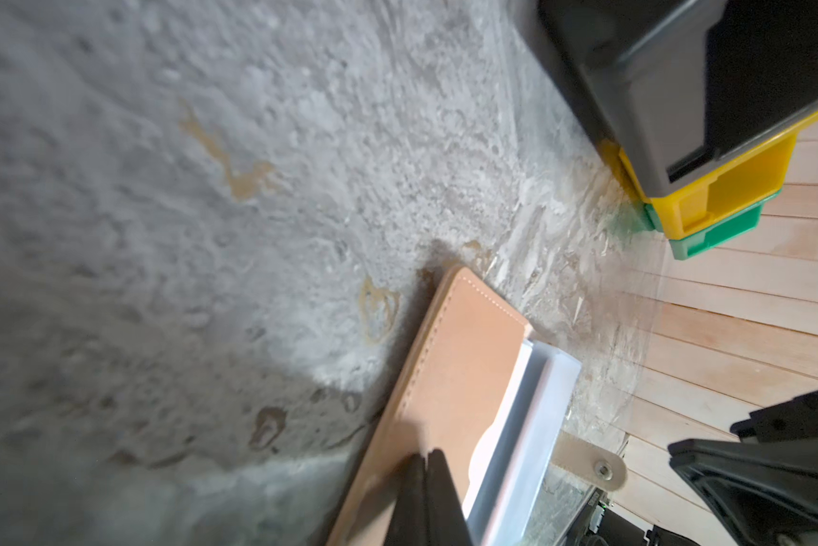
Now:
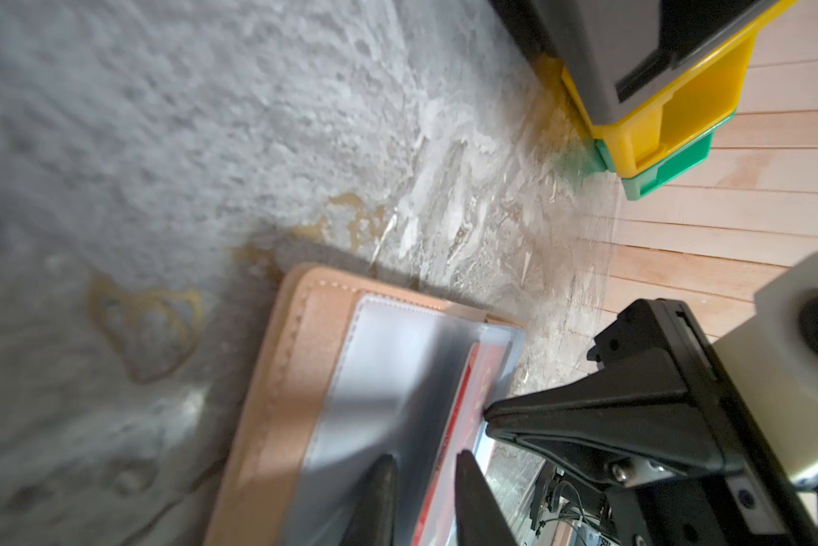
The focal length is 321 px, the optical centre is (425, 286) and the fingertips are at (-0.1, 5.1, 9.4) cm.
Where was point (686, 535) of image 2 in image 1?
out of view
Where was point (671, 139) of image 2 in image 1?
[718, 209]
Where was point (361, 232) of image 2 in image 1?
[476, 267]
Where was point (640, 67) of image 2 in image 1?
[688, 157]
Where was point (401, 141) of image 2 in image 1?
[506, 206]
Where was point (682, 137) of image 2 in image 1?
[729, 208]
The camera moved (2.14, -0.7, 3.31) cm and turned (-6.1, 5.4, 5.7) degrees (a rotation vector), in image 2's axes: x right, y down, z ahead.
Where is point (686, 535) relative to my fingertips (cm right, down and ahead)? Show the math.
Match in image 1: out of view, so can't triangulate
Depth ≈ 13.6 cm
Right of the camera ≈ 11.2 cm
Down from the camera ≈ 9.8 cm
Offset = (right, down, depth) − fingertips = (11.2, 9.8, 13.6) − (-0.1, 5.1, 9.4) = (11.3, 4.7, 4.2) cm
Would the fingertips close on that exact spot? no
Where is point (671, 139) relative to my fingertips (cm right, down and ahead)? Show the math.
Match in image 1: (718, 209)
Lens distortion: small, but non-square pixels can throw off triangulation
Depth ≈ 21.5 cm
Right of the camera ≈ 16.6 cm
Down from the camera ≈ -9.3 cm
Offset = (right, down, depth) − fingertips = (16.6, -9.3, 21.5) − (-0.1, 5.1, 9.4) = (16.7, -14.4, 12.1) cm
Would the fingertips close on that exact spot? no
